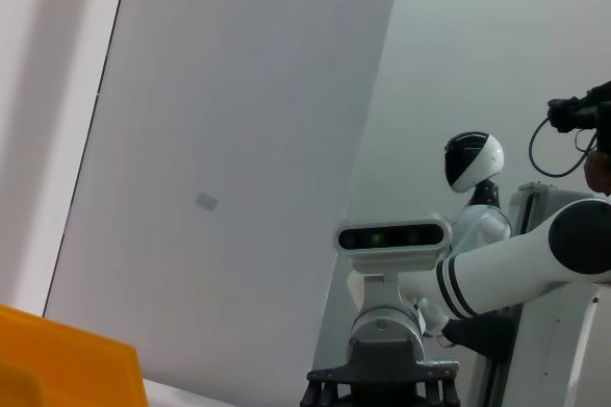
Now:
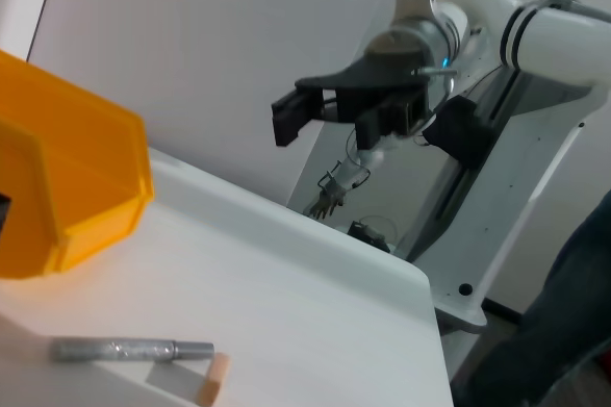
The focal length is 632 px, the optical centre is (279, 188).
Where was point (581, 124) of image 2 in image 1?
[595, 299]
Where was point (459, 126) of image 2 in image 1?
[477, 320]
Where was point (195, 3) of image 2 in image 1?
[188, 243]
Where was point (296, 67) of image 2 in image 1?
[284, 283]
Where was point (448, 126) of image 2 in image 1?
[466, 322]
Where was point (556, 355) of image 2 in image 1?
out of view
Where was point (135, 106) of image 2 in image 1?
[143, 345]
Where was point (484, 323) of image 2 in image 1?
out of view
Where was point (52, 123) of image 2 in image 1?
[56, 367]
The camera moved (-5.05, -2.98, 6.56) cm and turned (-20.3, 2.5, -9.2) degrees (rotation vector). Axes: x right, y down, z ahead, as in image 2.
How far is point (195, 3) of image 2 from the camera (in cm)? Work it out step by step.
Same point in image 1: (188, 243)
Lens distortion: small
Without the rotation = (188, 243) rotated by (20.3, -2.5, 9.2) degrees = (166, -3)
Parallax in x = 166 − 195 = -29 px
Pixels from centre = 166 − 279 = -113 px
Depth = (focal length × move right − pixels from centre × move ahead) / parallax = (632 × (-5.05) − (-113) × 6.56) / (-29) = (-3191.6 − (-741.28)) / (-29) = -2450.32 / (-29) = 84.5 cm
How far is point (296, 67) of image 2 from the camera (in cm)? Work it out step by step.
Same point in image 1: (284, 283)
Lens distortion: small
Without the rotation = (284, 283) rotated by (20.3, -2.5, 9.2) degrees = (259, 55)
Parallax in x = 259 − 296 = -37 px
Pixels from centre = 259 − 279 = -20 px
Depth = (focal length × move right − pixels from centre × move ahead) / parallax = (632 × (-5.05) − (-20) × 6.56) / (-37) = (-3191.6 − (-131.2)) / (-37) = -3060.4 / (-37) = 82.7 cm
